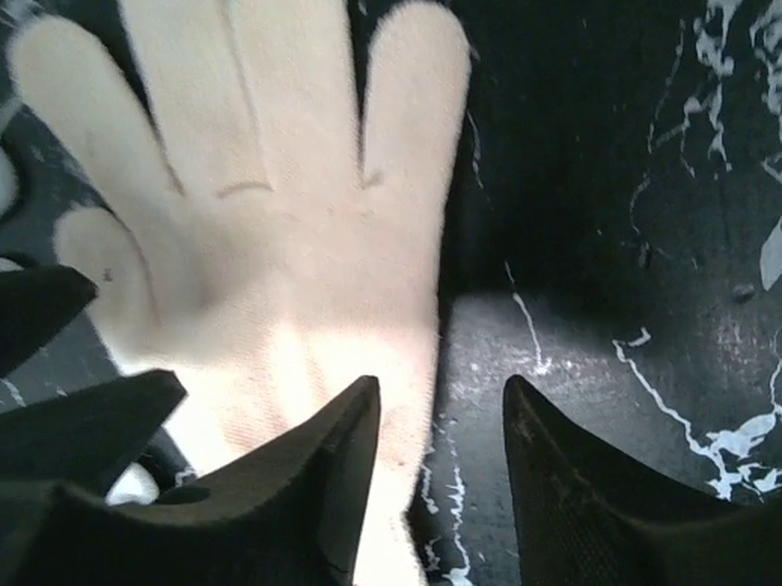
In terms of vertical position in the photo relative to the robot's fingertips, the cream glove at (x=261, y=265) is further up.
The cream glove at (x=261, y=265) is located 7 cm from the end effector's fingertips.
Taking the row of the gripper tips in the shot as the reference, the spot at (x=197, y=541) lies below it.
